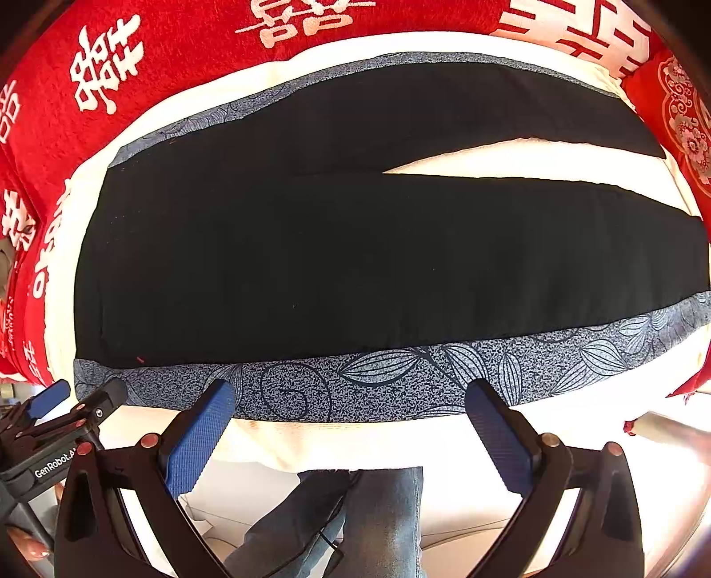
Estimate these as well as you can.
Is the point at column 177, row 247 set back farther from the camera than the point at column 367, row 361? True or false?
true
Who's closer to the camera, the point at column 191, row 394 or the point at column 497, row 350?
point at column 497, row 350
Does the point at column 554, row 226 sit beyond the 300 mm mark from the camera? True or false?
false
How far into the scene is the point at column 264, row 346, counting from the camera? Use mm. Just the number.
197
Work out how far the point at column 369, row 108 is from the camera's viewpoint. Use mm. Just the number.
214
